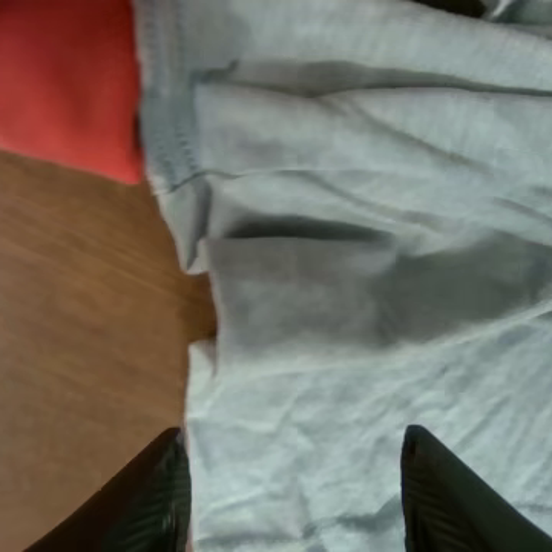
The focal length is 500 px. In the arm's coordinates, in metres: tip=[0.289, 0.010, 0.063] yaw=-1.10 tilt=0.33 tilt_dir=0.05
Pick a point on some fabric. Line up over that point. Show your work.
Fabric: pixel (473, 197)
Going straight down, the gripper lands at: (266, 354)
Error right in the picture ≈ 0.068 m
Error up in the picture ≈ 0.050 m
Picture right, in the arm's axes = (cos(yaw), sin(yaw)) = (cos(-1.10), sin(-1.10)) = (0.454, -0.891)
Picture up, in the arm's axes = (-sin(yaw), cos(yaw)) = (0.891, 0.454)
Move = error right * picture right + error up * picture up = 0.068 * (0.454, -0.891) + 0.050 * (0.891, 0.454) = (0.075, -0.038) m
Target = tip + move = (0.289, 0.010) + (0.075, -0.038) = (0.364, -0.028) m
Length of the move = sqrt(0.075^2 + (-0.038)^2) = 0.084 m
Already lined up (within 0.02 m)? 0.084 >= 0.02, so no
